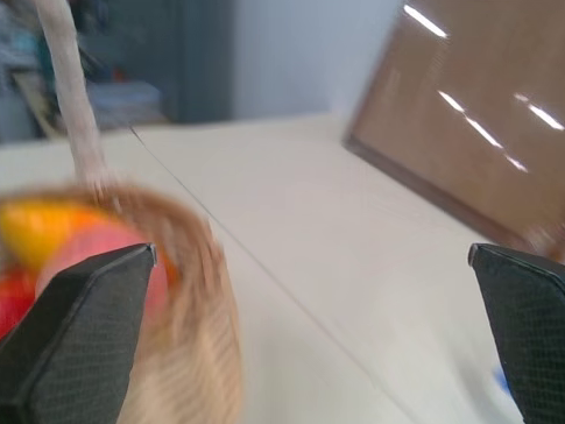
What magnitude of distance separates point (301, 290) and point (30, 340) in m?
0.355

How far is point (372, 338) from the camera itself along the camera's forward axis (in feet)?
1.175

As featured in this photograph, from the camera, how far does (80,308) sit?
6.9 cm

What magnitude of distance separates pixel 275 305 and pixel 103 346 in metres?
0.320

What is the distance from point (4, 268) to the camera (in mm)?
288

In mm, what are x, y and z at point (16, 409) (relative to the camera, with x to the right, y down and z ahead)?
(-32, 24, 55)

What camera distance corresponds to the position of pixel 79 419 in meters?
0.066

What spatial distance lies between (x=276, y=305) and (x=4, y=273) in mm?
202

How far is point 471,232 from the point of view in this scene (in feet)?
1.797

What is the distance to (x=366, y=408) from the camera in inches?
11.71

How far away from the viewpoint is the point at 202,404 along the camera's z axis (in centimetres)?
19.4

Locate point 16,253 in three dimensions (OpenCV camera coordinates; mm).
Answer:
(-163, 26, 283)

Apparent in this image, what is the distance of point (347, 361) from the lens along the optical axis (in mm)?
334

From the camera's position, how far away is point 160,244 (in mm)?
290

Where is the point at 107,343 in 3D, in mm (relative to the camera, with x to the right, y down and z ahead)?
(-30, 22, 77)

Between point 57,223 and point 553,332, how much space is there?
0.259 m

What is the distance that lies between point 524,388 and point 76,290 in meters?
0.078
